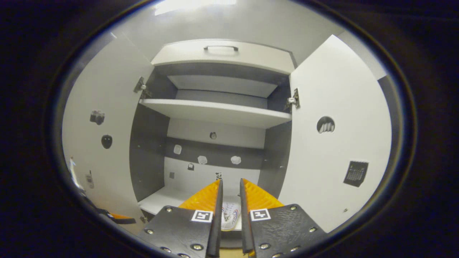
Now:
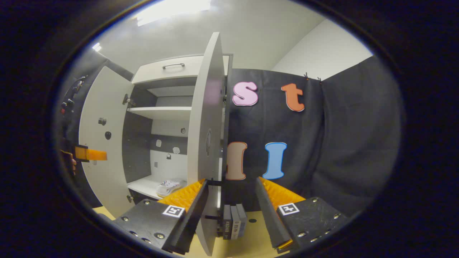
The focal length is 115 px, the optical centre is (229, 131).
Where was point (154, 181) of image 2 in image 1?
[172, 196]
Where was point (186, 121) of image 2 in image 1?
[217, 124]
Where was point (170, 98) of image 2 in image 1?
[196, 92]
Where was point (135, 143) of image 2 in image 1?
[147, 149]
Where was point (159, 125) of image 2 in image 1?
[179, 126]
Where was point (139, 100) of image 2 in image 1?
[155, 90]
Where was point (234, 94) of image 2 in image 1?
hidden
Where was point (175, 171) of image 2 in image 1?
[199, 185]
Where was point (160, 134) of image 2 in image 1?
[179, 138]
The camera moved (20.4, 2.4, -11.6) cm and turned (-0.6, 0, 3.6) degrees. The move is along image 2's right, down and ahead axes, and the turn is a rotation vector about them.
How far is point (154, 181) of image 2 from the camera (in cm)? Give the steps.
Match in image 1: (172, 196)
Lens distortion: too large to triangulate
Depth by eye ≈ 53.5 cm
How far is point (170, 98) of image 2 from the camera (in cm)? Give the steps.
Match in image 1: (196, 92)
Lens distortion: too large to triangulate
Depth by eye ≈ 65.8 cm
